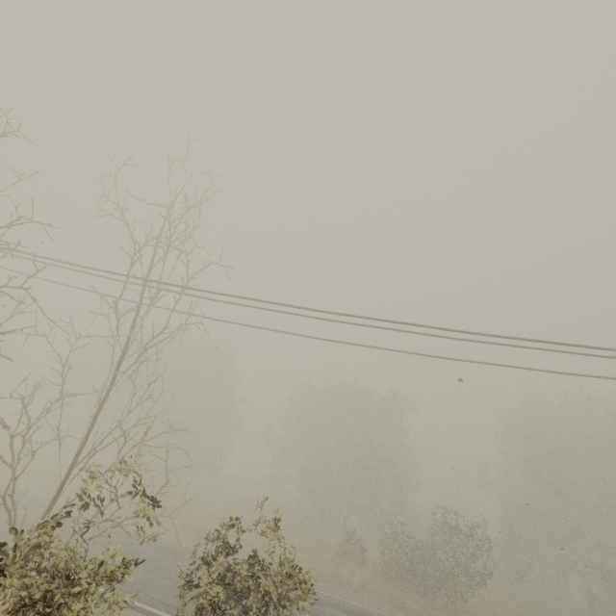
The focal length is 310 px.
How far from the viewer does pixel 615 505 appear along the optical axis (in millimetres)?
26453

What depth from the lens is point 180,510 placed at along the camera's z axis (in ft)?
83.9

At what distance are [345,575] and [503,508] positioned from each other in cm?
2677

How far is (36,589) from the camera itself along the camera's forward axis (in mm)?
4418

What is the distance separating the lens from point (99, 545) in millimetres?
15617

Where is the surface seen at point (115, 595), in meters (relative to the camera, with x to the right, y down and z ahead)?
(-3.09, 4.59, 4.93)

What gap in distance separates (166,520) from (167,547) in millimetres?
4478

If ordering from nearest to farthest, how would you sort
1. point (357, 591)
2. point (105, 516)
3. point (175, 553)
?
point (175, 553) → point (357, 591) → point (105, 516)

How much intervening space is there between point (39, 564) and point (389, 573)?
23837mm

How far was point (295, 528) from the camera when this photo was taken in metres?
29.6

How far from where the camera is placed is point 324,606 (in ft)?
50.8

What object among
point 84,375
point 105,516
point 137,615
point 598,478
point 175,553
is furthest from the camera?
point 84,375

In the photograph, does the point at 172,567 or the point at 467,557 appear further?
the point at 467,557

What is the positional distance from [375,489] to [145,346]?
34731mm

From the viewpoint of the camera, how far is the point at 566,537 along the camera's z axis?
78.1 feet

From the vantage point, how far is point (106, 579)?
4.54 m

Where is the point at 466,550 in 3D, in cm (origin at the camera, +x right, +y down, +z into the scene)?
(1007, 1540, 1959)

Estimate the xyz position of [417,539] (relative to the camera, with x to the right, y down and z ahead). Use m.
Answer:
(8.42, 17.85, 23.75)

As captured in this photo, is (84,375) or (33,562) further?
(84,375)

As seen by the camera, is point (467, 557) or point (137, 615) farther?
point (467, 557)
